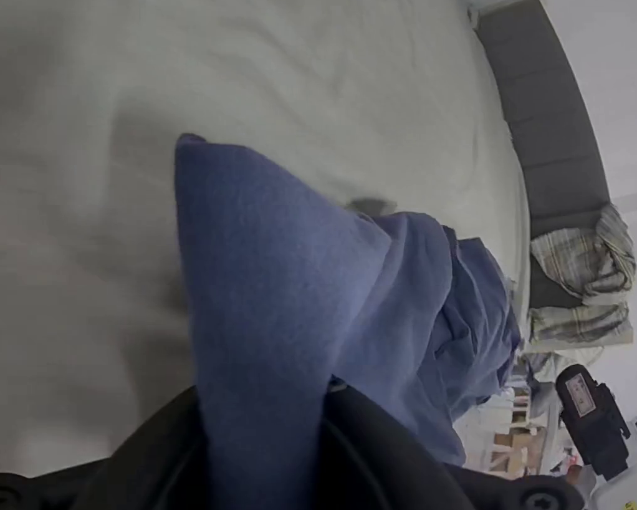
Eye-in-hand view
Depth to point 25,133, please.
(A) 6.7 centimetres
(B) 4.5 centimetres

(A)

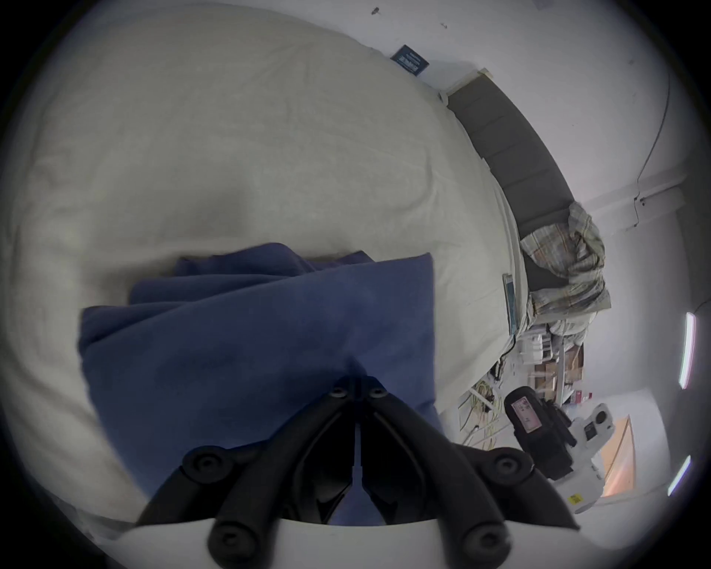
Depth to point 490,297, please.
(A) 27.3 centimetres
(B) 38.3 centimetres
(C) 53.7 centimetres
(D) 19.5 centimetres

(B)

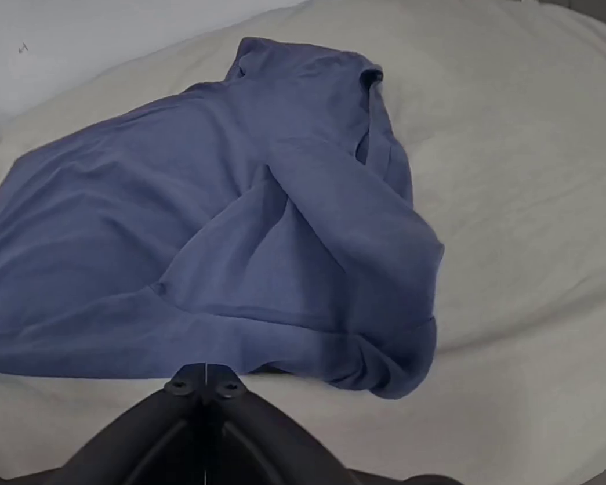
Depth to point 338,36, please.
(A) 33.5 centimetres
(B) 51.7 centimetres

(B)

